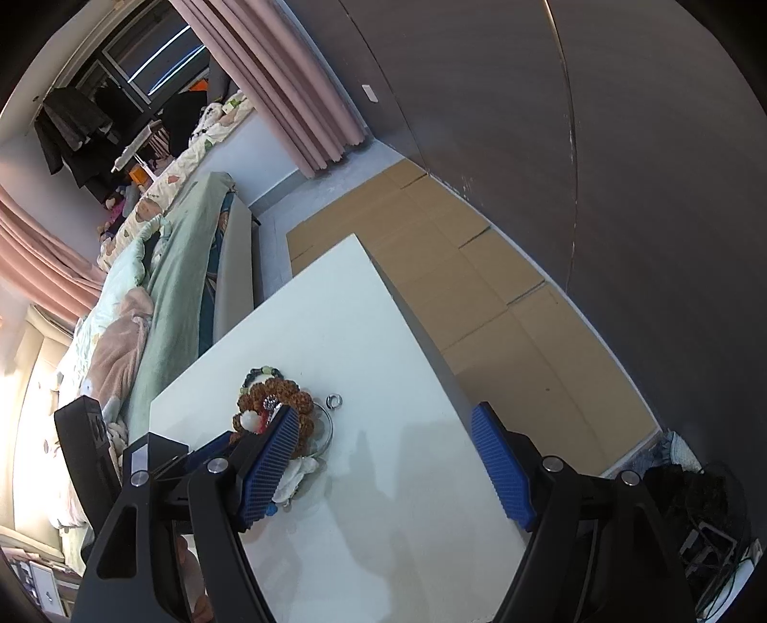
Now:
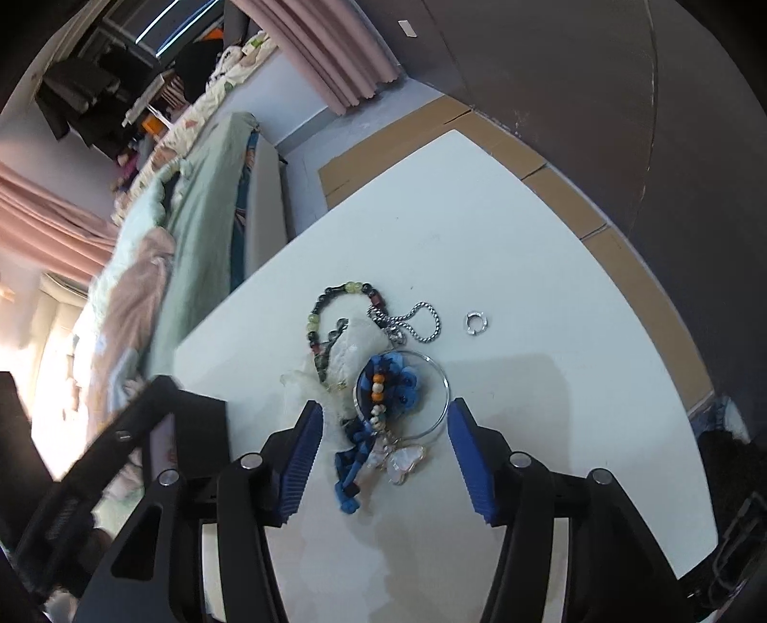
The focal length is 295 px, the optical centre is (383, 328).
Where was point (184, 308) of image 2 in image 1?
[159, 367]
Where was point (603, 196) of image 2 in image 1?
[540, 254]
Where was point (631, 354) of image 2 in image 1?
[439, 428]
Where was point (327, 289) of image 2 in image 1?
[252, 370]
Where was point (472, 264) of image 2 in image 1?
[338, 358]
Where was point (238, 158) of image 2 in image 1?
[211, 223]
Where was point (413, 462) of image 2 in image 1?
[293, 492]
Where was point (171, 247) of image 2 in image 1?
[149, 308]
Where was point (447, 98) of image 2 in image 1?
[407, 161]
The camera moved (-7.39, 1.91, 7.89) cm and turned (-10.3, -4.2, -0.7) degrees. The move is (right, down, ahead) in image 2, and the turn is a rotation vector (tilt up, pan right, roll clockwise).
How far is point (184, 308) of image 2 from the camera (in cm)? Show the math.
Match in image 1: (159, 367)
Lens distortion: too large to triangulate
Depth ≈ 41.8 cm
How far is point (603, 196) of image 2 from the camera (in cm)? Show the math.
Match in image 1: (540, 254)
Lens distortion: too large to triangulate
Depth ≈ 49.0 cm
